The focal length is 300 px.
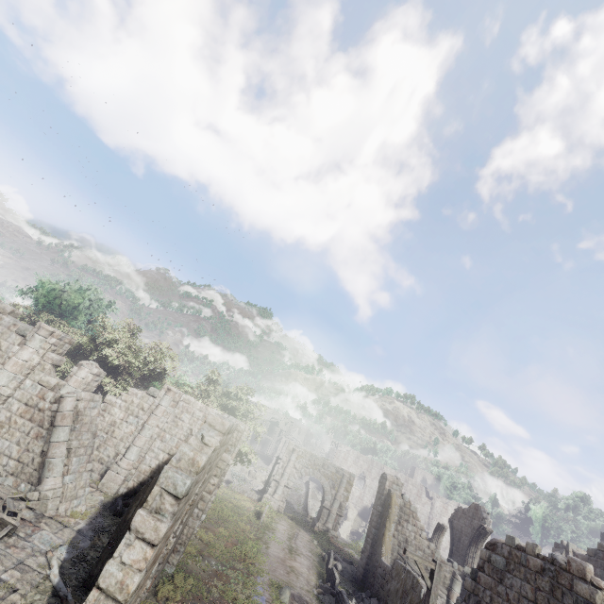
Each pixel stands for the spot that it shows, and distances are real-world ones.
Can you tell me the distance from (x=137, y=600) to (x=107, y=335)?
18.1 metres

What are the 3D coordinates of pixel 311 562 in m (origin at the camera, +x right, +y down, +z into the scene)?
(0.65, 17.18, 19.95)

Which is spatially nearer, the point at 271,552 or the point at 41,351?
the point at 41,351

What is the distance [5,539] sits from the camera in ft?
31.2

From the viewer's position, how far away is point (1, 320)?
14.8 m

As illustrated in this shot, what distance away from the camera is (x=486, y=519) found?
85.1 feet

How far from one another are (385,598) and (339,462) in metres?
45.1

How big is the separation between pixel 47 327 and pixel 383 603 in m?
23.2

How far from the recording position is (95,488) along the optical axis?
52.6 feet

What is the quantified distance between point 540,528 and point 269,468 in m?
61.1

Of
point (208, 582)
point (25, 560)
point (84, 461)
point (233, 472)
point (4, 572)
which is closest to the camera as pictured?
point (4, 572)

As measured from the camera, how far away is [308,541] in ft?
78.1

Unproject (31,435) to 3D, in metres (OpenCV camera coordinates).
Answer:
(-11.81, 5.83, 13.19)

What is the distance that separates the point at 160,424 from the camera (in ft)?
59.9

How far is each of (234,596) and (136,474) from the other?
8.64 metres

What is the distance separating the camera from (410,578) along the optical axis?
1589 cm

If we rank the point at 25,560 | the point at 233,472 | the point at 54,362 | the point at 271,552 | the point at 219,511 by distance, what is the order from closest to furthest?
the point at 25,560 → the point at 54,362 → the point at 271,552 → the point at 219,511 → the point at 233,472

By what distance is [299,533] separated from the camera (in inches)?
975

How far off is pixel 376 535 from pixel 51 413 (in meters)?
21.5

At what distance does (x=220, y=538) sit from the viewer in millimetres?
16547

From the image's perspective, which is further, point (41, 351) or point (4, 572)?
point (41, 351)

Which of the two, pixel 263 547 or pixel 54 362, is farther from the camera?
pixel 263 547

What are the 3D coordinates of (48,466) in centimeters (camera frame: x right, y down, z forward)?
(-1042, 677, 1241)
